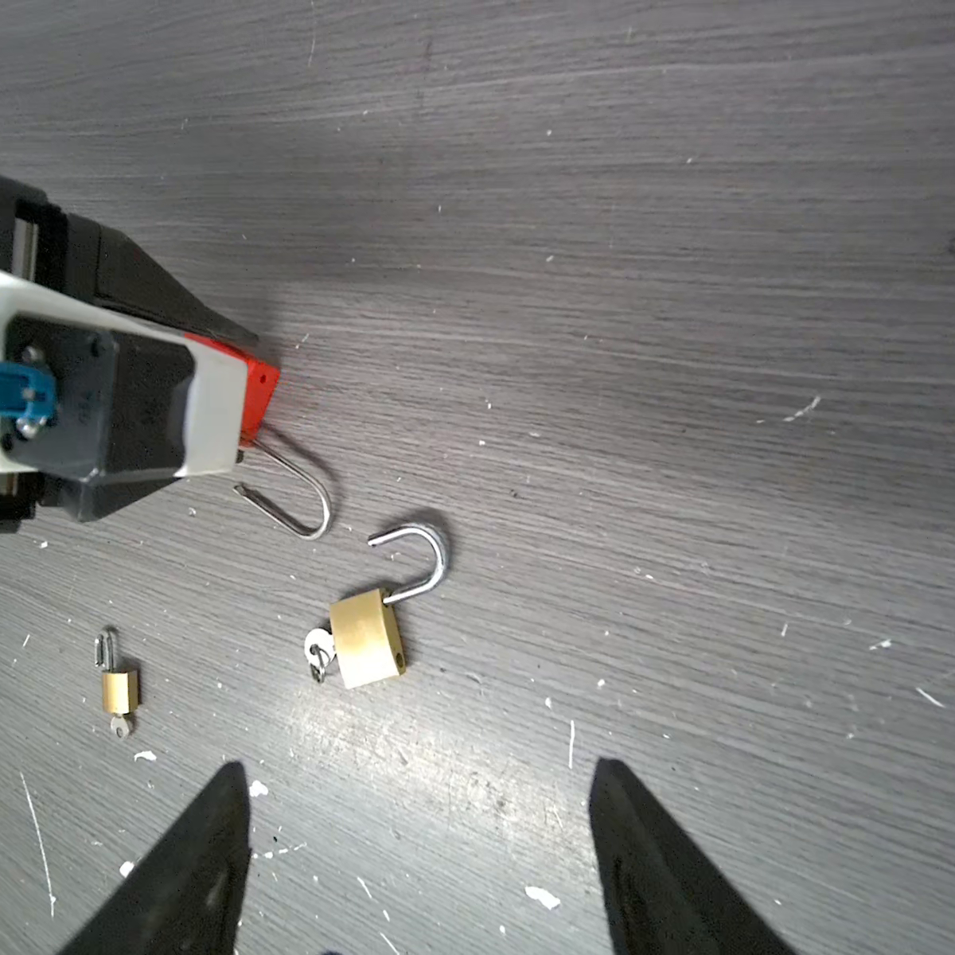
On which side, left or right, of the fingers is the padlock at 365,645?
(A) right
(B) left
B

Still short of the padlock at 365,645 after the jaws advance 0.3 meters straight ahead?
(A) Yes
(B) No
B

